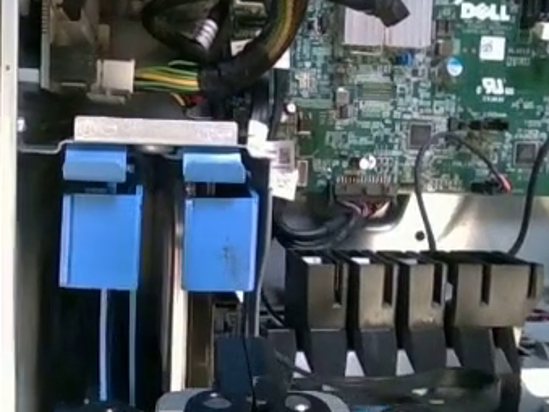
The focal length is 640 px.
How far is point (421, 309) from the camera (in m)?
0.25
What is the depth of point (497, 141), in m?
0.33
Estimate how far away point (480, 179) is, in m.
0.33
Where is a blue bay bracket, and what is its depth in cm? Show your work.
Pixel: (221, 218)
Edges: (220, 151), (220, 291)
Size in the image = 291 − 151 = 140 px
Real size ≈ 3.9 cm
Distance = focal length × real size / size in the image = 640 × 3.9 / 140 = 17.8 cm
